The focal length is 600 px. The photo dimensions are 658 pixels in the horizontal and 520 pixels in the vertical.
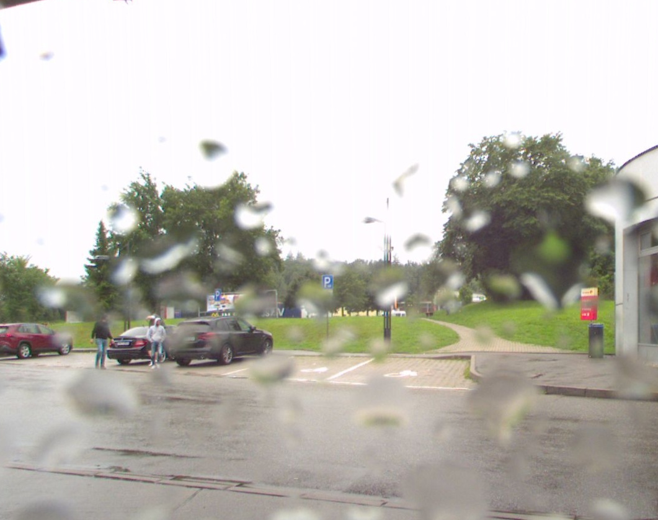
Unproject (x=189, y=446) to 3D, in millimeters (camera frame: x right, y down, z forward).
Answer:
(-1623, 2202, 7352)

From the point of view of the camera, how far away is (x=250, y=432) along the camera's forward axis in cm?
799

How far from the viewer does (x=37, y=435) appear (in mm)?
8207

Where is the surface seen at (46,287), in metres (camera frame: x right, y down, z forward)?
(-36.23, 3.86, 85.37)

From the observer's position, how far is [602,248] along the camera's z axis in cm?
3954

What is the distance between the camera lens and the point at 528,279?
48.6 metres

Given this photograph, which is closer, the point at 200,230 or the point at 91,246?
the point at 91,246

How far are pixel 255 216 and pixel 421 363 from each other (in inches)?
1826

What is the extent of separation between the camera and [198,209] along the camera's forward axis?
178 feet

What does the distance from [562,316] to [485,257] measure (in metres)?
22.6

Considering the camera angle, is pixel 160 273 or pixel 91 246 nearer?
pixel 91 246

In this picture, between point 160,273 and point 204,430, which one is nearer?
point 204,430

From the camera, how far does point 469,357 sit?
18.3 metres

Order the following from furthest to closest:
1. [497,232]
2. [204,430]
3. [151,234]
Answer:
[151,234] > [497,232] > [204,430]

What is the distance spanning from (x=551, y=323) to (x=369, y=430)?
22.0 metres

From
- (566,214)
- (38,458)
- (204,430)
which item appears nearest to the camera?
(38,458)

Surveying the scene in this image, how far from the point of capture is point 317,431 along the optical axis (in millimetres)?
7794

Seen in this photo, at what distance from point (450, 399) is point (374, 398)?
1.55 metres

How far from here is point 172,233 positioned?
57.1 meters

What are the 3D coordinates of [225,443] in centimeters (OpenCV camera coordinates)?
(-120, 218, 732)

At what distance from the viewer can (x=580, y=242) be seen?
45977mm

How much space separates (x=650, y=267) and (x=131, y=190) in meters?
52.6

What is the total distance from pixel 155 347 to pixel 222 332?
7.19ft
